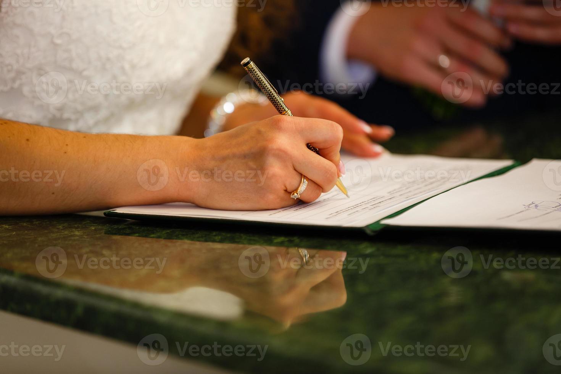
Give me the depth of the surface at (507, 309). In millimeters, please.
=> 380mm
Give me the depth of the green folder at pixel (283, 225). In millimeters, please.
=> 476mm
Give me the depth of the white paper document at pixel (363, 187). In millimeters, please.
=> 578mm
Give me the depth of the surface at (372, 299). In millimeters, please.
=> 393mm
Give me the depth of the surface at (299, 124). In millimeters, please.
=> 511mm
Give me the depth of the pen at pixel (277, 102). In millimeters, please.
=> 542mm
